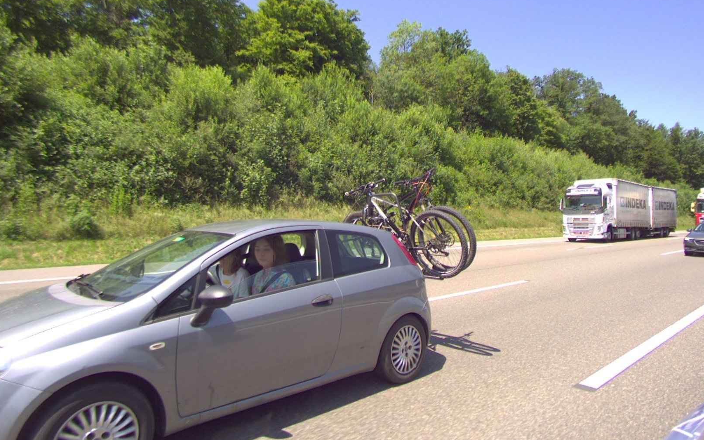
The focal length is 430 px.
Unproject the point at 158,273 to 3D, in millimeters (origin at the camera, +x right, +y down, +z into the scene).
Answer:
(-1708, 448, 3759)

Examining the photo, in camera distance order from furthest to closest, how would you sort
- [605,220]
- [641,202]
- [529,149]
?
[529,149]
[641,202]
[605,220]

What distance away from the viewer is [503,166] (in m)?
45.3

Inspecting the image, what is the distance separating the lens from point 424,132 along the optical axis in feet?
121

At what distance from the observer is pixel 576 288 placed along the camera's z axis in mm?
9149

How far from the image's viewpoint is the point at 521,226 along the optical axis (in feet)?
127

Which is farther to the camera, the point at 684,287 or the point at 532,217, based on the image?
the point at 532,217

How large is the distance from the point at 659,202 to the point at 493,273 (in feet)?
102

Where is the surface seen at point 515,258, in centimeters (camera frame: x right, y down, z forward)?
(591, 135, 1585)

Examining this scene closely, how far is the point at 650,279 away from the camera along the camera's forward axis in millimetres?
10539

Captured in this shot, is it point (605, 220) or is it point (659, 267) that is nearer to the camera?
point (659, 267)

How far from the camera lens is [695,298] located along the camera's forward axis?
26.7 ft

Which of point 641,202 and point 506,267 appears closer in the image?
point 506,267

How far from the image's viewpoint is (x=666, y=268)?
12.9m

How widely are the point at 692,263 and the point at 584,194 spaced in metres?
14.8

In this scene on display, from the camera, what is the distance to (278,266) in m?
4.31

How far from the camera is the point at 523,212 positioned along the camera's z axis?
139 feet

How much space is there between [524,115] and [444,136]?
121ft

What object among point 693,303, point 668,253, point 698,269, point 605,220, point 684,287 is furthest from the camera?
point 605,220

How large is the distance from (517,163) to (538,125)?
2861cm

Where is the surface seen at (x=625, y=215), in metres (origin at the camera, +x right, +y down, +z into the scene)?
(18.03, -0.31, 29.06)

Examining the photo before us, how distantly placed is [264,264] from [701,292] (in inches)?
351

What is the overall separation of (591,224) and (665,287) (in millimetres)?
19924
